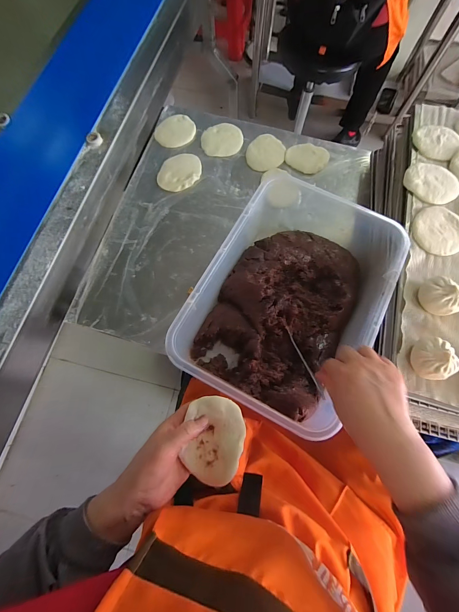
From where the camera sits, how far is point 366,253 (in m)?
0.575

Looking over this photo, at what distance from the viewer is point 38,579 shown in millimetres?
265

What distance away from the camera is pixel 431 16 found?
137.6 centimetres

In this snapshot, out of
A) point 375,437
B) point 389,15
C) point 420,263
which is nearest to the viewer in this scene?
point 375,437

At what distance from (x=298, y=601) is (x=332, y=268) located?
0.455m

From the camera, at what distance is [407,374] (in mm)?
401

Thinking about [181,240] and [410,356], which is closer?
[410,356]

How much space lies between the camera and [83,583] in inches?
8.99

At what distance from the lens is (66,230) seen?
1.770 feet

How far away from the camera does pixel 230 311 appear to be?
1.645ft

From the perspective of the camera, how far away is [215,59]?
1040 mm

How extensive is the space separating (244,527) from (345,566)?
0.201 metres

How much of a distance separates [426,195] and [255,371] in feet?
1.451

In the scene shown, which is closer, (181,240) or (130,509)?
(130,509)

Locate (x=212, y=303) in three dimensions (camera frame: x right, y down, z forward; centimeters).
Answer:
(-3.2, -0.5, 51.8)

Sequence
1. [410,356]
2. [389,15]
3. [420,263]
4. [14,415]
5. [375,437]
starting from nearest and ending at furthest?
[375,437]
[410,356]
[420,263]
[14,415]
[389,15]

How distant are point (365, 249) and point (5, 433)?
81.0 centimetres

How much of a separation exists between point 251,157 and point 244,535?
0.703 m

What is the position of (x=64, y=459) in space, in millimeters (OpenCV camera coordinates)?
(-765, 710, 1261)

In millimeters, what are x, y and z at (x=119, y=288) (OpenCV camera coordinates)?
(-225, -35, 553)

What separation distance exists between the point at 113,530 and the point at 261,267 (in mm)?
423

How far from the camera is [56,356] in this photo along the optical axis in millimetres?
1306

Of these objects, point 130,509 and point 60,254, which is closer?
point 130,509
